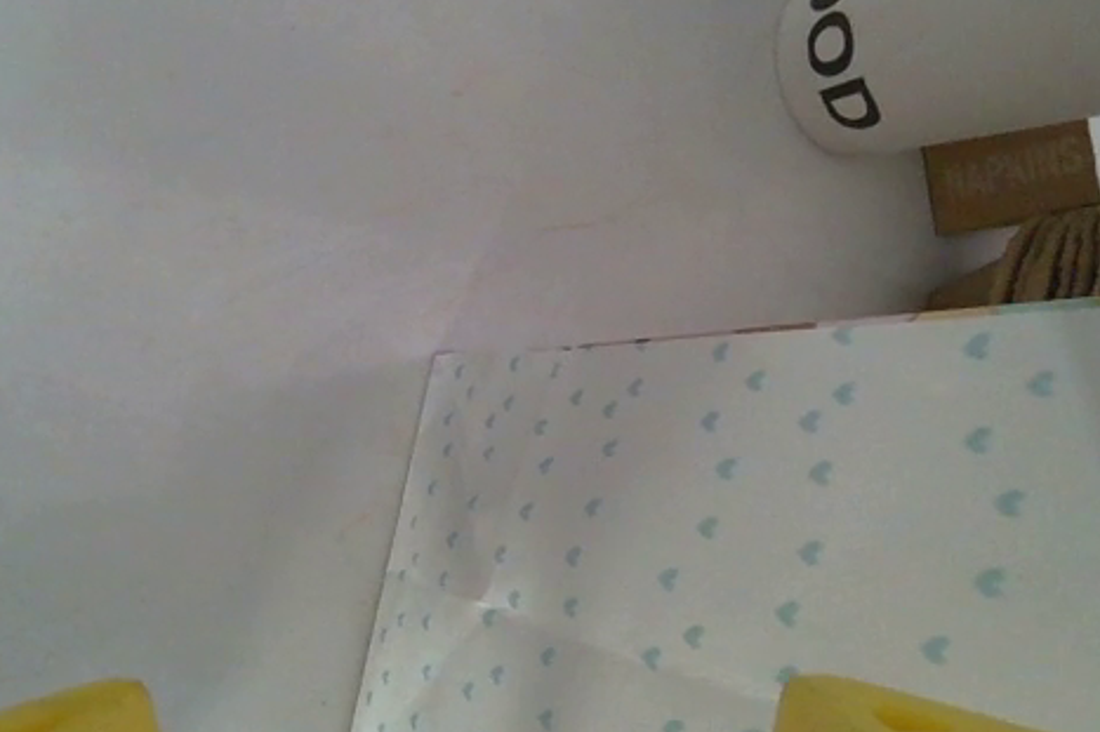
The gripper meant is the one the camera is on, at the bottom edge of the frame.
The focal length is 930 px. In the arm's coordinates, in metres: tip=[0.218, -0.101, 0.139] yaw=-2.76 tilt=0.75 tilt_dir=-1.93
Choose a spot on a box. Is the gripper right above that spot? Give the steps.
Box: pixel (1006, 180)
Going straight down, the gripper lands at: (161, 585)
Offset right in the image ~ 0.285 m
Offset up in the image ~ 0.122 m
Image right, in the arm's axes = (cos(yaw), sin(yaw)) = (cos(-2.76), sin(-2.76)) = (-0.928, -0.372)
Image up, in the arm's axes = (-sin(yaw), cos(yaw)) = (0.372, -0.928)
Move = offset right * image right + offset up * image up = 0.285 * (-0.928, -0.372) + 0.122 * (0.372, -0.928) = (-0.219, -0.219) m
Goal = tip + move = (0.218, -0.101) + (-0.219, -0.219) = (-0.001, -0.320) m
Length of the move = sqrt((-0.219)**2 + (-0.219)**2) = 0.310 m
Lined up (within 0.02 m)? 0.310 >= 0.02, so no
